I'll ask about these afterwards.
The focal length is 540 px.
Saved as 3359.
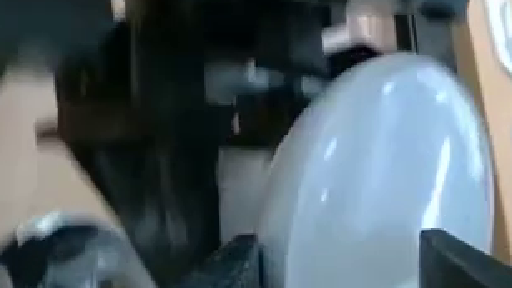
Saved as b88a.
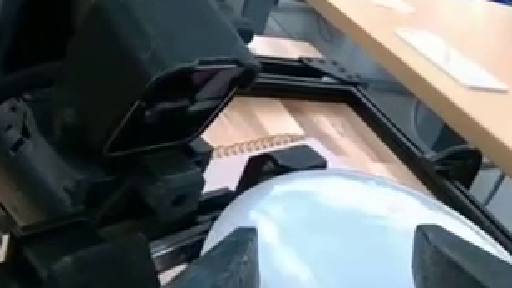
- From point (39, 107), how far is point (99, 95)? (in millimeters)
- 26 mm.
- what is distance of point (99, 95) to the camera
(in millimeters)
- 159 mm.
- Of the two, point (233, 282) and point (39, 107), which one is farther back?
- Point (39, 107).
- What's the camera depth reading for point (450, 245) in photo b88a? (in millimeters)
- 89 mm.
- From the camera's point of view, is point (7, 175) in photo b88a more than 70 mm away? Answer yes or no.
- Yes.
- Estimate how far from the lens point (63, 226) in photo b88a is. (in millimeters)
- 166 mm.
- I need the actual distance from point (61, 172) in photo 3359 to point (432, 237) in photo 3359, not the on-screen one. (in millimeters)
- 276 mm.
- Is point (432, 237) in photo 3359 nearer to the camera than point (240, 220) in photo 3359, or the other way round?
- Point (432, 237) in photo 3359.
